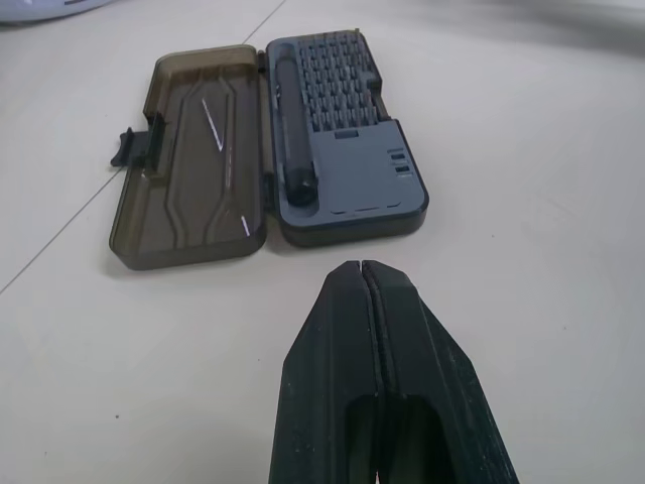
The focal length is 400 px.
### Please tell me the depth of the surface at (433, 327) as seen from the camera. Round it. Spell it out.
Seven centimetres.

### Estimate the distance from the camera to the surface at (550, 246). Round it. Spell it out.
Twenty centimetres.

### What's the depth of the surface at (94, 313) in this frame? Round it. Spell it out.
Twenty centimetres.

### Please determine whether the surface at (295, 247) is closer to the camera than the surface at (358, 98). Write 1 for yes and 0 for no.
1

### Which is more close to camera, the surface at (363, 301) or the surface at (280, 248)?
The surface at (363, 301).

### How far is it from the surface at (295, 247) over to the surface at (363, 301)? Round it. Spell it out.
Fourteen centimetres.

